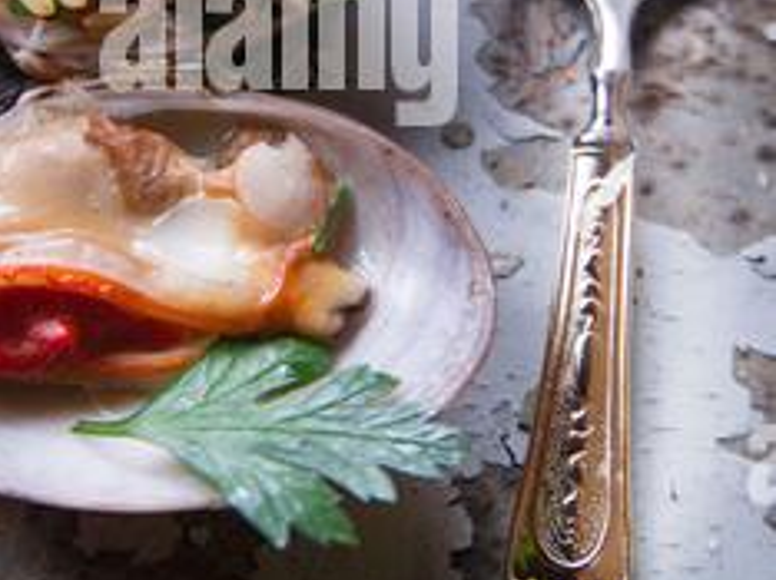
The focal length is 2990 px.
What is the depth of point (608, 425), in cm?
39.9
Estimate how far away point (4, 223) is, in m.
0.394
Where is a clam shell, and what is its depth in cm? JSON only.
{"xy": [147, 478], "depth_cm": 37.9}
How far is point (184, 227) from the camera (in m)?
0.399
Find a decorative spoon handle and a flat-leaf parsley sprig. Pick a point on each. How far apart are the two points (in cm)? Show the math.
Decorative spoon handle: pixel (582, 422), depth ≈ 39.9 cm
Flat-leaf parsley sprig: pixel (290, 435), depth ≈ 37.6 cm
Difference across the image ≈ 3.9 cm
Depth difference = 39.9 - 37.6 = 2.3 cm
Straight-line distance = sqrt(difference across the image^2 + depth difference^2) = sqrt(3.9^2 + 2.3^2) = 4.5 cm
